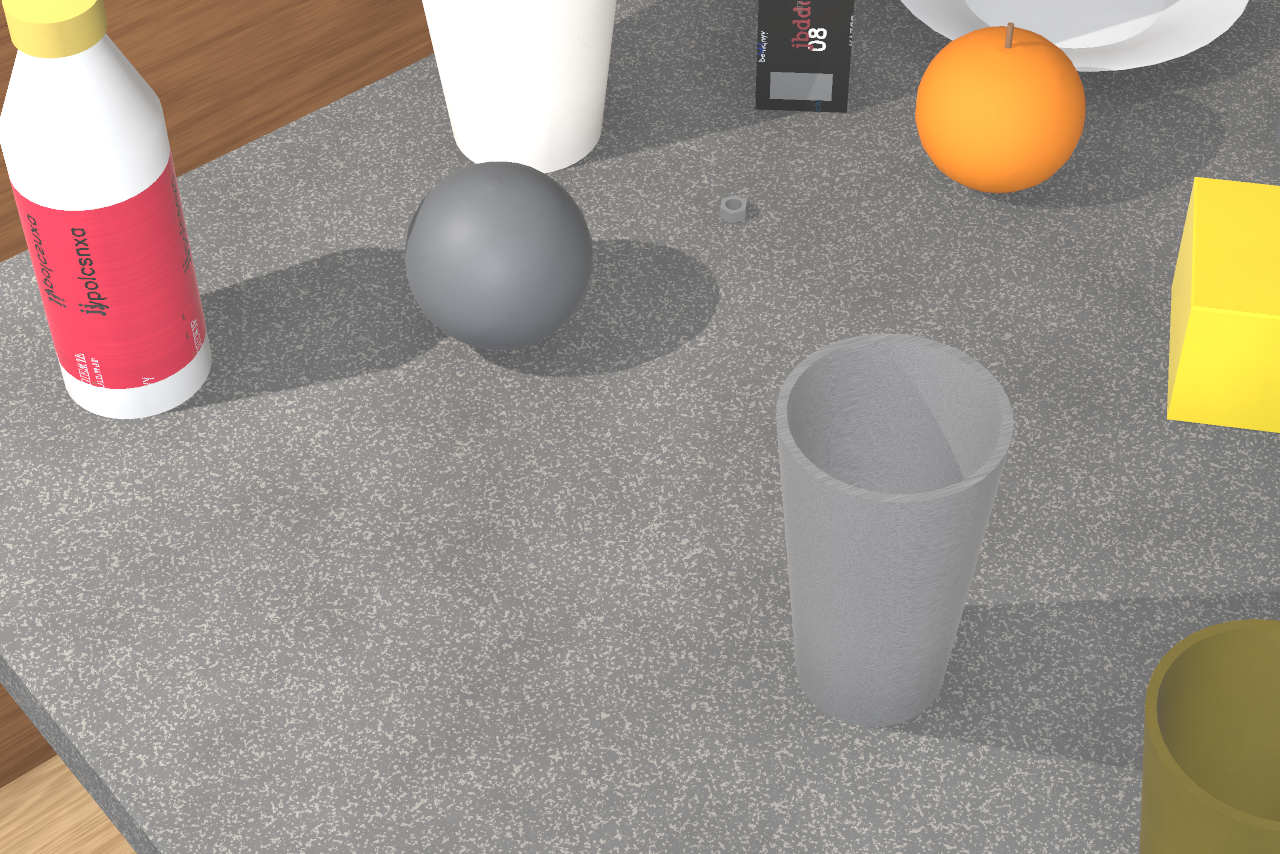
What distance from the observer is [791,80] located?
0.914 meters

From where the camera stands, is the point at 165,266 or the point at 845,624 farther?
the point at 165,266

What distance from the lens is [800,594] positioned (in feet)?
2.237

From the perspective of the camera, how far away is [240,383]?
0.820 m

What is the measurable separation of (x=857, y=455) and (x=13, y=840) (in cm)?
94.3

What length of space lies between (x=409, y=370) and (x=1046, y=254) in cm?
24.3

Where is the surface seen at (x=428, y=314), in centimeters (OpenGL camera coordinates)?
(-7.4, 4.0, -80.8)

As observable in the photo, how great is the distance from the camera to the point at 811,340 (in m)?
0.832

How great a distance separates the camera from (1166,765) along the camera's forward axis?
59.5 cm

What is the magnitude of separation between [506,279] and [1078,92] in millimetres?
235

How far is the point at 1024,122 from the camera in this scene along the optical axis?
2.777 ft

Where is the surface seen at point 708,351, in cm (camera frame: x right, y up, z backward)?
(2.5, 2.7, -82.9)

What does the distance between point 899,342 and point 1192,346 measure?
155mm

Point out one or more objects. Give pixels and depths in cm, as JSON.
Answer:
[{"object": "cup", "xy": [881, 547], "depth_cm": 63.9}, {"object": "ball", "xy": [498, 255], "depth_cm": 78.3}]

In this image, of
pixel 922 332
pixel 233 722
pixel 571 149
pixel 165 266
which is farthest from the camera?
pixel 571 149

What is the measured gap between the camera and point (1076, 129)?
861mm

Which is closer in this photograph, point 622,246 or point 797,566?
point 797,566

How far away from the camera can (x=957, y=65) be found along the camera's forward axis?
2.808 feet
